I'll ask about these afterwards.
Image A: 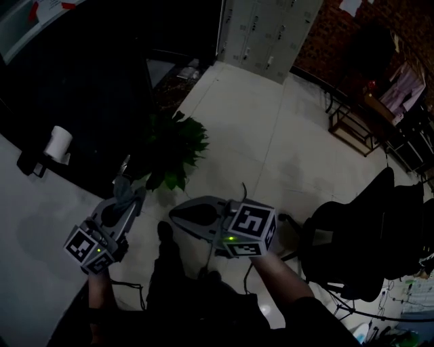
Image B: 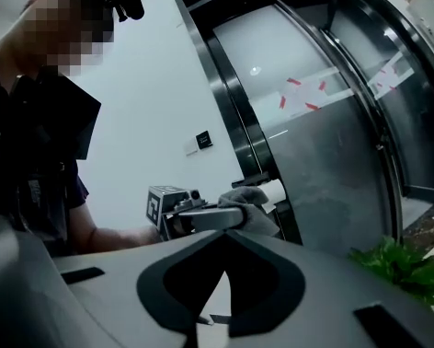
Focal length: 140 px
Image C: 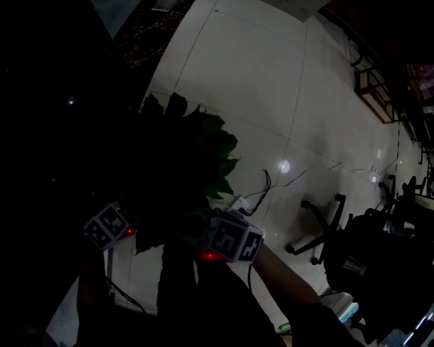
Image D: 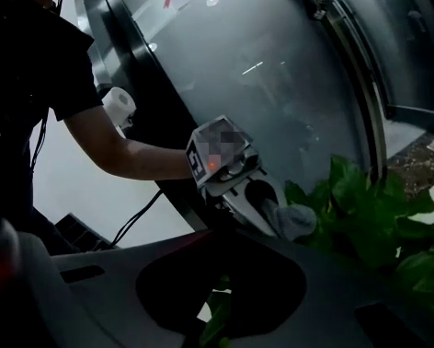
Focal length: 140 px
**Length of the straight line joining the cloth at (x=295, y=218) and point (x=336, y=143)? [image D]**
59.9 cm

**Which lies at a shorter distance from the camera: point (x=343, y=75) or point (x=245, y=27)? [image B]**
point (x=343, y=75)

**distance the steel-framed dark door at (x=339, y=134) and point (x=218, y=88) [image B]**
80.1 cm

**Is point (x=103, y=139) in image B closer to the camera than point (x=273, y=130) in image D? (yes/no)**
no

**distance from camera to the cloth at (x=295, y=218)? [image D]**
15.7 cm

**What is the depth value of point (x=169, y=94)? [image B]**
84.5 cm

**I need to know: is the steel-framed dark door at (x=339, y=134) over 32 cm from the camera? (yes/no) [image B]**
yes

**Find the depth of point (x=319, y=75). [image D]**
38.3 cm

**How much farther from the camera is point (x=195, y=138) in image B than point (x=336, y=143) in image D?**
29.7 cm

